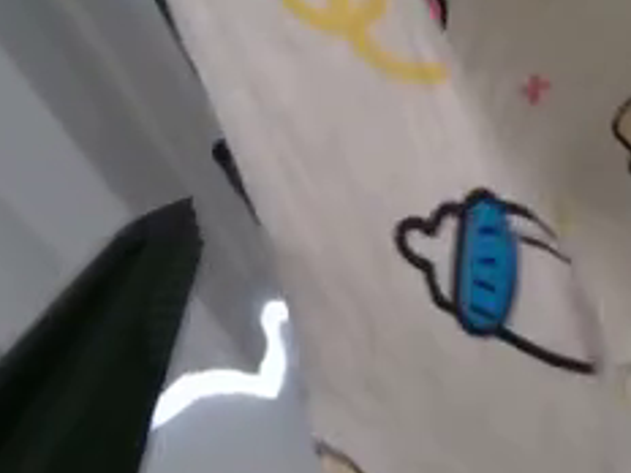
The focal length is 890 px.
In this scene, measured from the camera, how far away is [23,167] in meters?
1.009

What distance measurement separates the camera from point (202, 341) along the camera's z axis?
124.9 cm

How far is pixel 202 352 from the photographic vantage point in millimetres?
1263

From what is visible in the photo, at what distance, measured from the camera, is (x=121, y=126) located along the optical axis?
1.036m

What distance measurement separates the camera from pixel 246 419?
50.13 inches

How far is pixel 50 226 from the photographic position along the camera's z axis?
1071mm
